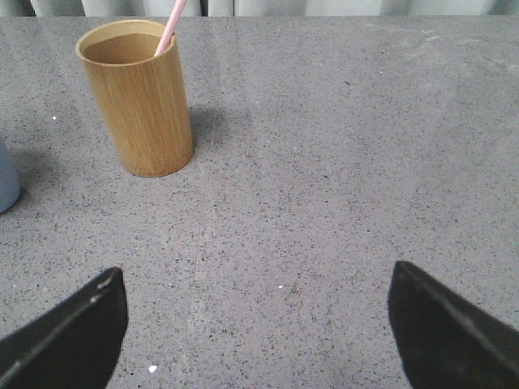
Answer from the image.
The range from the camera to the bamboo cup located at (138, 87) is 32.8 centimeters.
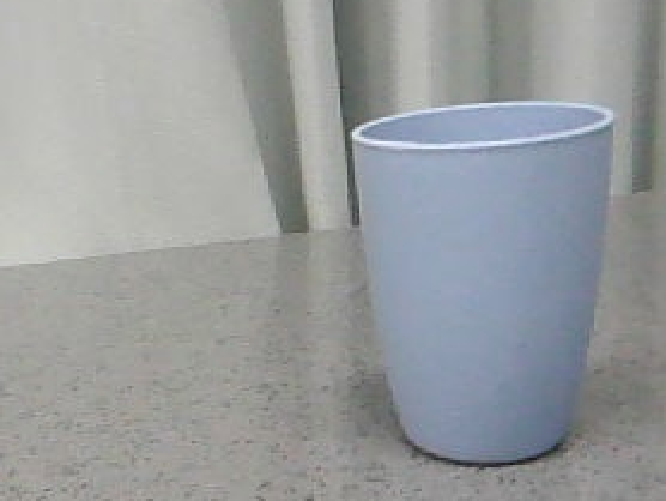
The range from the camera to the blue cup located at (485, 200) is 33.7 centimeters.
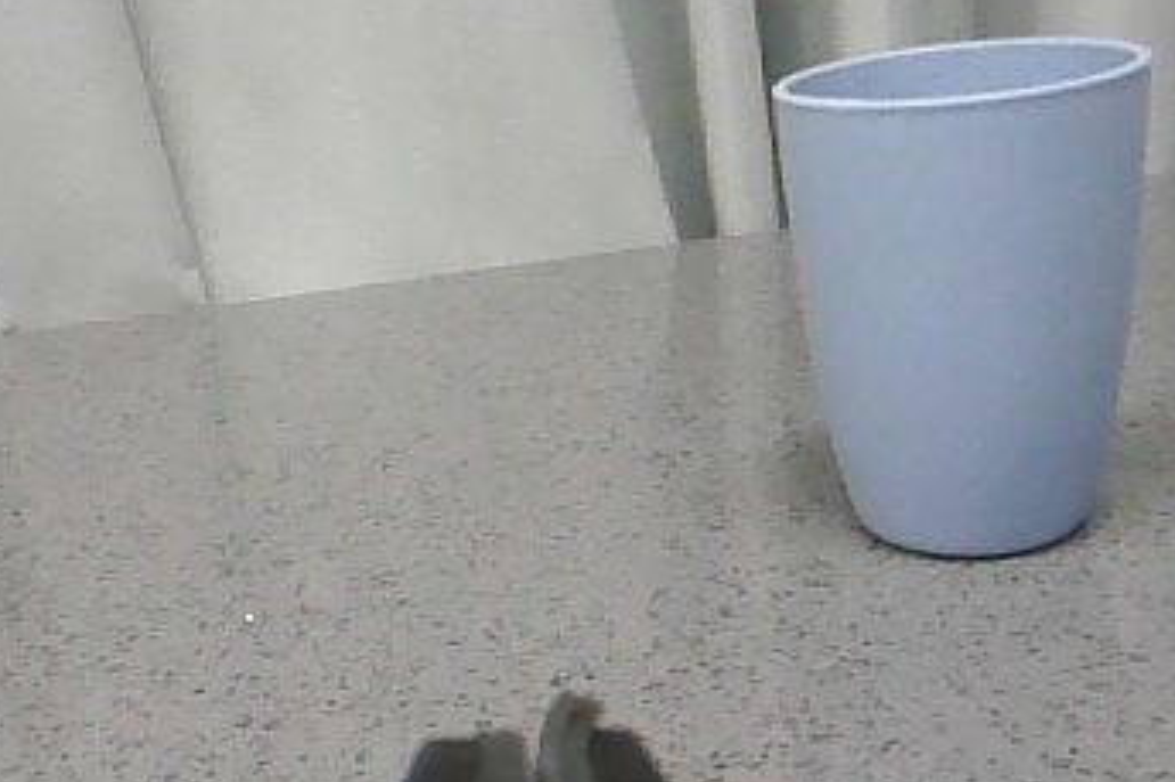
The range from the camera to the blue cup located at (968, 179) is 33.4 centimeters.
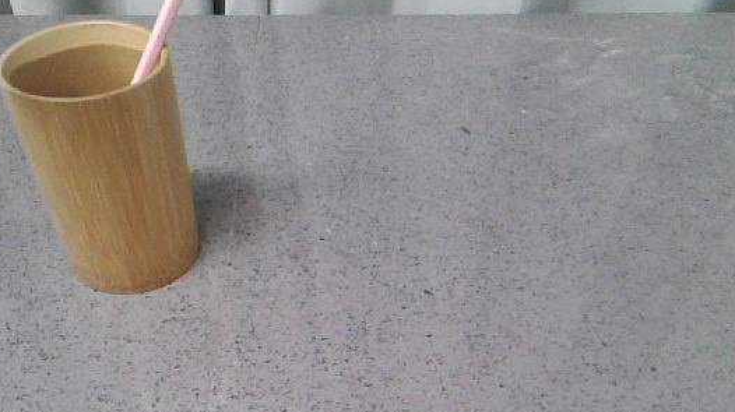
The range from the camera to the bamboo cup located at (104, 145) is 33.0 centimeters.
